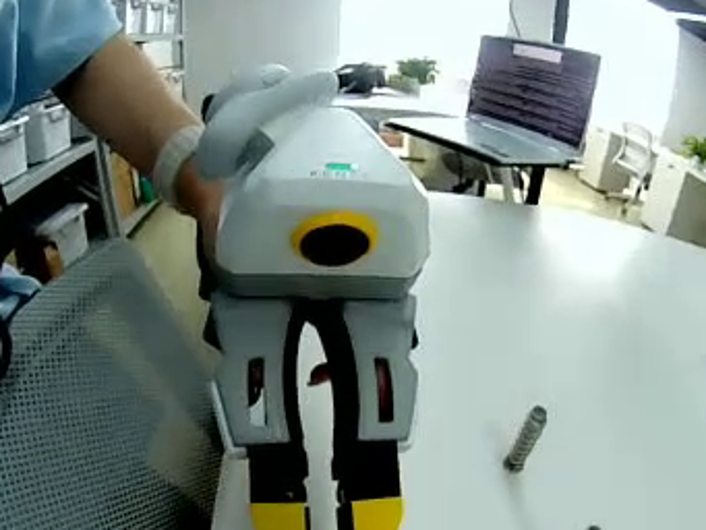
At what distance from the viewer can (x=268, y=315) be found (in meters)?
0.170

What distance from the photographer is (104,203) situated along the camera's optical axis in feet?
6.843

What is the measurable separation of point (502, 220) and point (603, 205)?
3.727 m

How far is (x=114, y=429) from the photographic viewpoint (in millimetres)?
237

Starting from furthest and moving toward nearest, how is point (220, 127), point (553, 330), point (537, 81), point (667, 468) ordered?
1. point (537, 81)
2. point (553, 330)
3. point (667, 468)
4. point (220, 127)

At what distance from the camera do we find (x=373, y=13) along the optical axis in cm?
374.5

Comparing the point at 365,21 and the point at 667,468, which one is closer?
the point at 667,468

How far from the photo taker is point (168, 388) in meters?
0.303

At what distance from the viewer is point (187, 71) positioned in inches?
154.30

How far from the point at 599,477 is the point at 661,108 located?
490.7 centimetres

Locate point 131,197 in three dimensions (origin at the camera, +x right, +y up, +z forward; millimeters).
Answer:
(-1395, 508, 2578)

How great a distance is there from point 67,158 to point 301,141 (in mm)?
1988

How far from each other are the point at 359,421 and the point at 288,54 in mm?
4425

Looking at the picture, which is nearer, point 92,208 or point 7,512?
point 7,512

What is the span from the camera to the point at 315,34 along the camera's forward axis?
3.872m

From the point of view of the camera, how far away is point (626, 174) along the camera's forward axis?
12.386 feet

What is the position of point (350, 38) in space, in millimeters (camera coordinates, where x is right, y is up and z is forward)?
(8, 2246, 3890)

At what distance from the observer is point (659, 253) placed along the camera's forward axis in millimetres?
748

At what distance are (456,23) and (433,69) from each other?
0.890 m

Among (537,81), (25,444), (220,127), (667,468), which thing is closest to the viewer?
(220,127)

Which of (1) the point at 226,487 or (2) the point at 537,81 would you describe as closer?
(1) the point at 226,487

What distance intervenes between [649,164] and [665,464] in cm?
397.0

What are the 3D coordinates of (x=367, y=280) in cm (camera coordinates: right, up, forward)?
(0.5, -0.6, 16.3)
